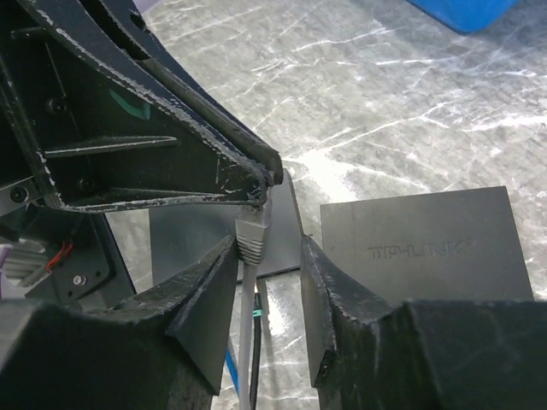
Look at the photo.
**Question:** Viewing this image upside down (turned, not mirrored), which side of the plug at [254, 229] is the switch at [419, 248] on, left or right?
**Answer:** left

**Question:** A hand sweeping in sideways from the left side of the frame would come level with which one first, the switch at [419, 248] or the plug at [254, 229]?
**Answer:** the plug

